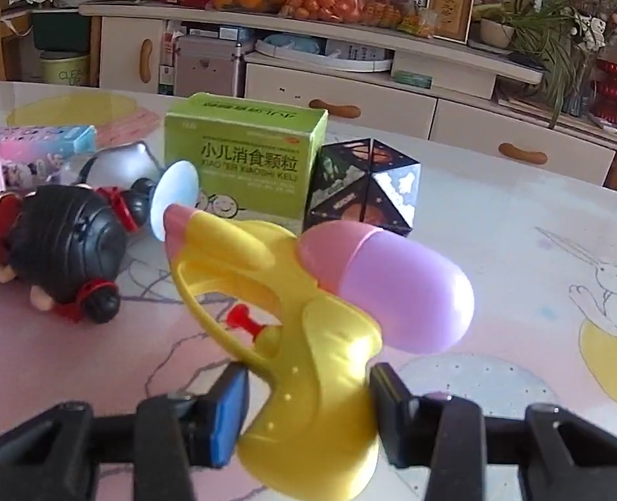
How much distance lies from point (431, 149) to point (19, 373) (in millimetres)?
379

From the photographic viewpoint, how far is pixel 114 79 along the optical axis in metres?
1.397

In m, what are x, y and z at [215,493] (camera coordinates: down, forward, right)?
(0.084, 0.151, -0.032)

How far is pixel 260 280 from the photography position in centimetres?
13.8

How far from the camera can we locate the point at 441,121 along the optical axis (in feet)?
4.001

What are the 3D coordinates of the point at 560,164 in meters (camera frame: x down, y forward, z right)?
(-0.238, 1.189, 0.685)

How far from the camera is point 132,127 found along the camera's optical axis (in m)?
0.408

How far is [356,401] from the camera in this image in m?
0.109

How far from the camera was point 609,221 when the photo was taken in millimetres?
366

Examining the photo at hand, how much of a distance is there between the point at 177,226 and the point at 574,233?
1.006 ft

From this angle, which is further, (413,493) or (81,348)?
(81,348)

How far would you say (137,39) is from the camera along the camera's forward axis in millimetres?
1313

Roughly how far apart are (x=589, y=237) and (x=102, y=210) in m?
0.337

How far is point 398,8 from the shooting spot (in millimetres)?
1197

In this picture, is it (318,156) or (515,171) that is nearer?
(318,156)

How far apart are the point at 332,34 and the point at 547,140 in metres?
0.635

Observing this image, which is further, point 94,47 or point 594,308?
point 94,47
